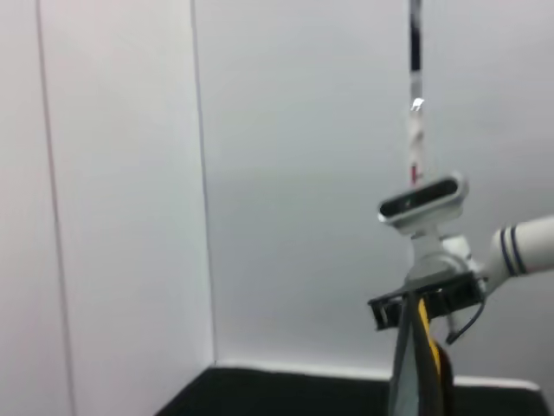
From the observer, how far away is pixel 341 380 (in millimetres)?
884

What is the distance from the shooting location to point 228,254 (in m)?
0.987

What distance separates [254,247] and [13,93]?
0.501m

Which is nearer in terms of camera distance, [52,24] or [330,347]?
[52,24]

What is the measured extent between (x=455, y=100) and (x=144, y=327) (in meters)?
0.600

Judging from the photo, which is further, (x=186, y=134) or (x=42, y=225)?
(x=186, y=134)

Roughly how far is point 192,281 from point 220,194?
0.558 ft

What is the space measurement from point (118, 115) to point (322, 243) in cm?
40.6

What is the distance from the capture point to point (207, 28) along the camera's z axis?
0.967m

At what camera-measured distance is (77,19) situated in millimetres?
684

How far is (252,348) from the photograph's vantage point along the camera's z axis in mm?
994

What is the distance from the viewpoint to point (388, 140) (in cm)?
88.2

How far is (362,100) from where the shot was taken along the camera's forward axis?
0.889 metres

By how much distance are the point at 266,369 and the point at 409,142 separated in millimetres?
466

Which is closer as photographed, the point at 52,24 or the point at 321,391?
the point at 52,24

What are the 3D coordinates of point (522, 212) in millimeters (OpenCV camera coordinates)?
(392, 4, 831)

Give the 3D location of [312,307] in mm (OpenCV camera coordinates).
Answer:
(74, 175, 953)

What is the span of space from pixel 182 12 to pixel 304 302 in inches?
22.03

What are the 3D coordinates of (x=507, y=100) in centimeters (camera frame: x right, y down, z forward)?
(36.6, -16.9, 82.4)

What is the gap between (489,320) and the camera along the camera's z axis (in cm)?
86.9

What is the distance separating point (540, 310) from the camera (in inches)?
33.42
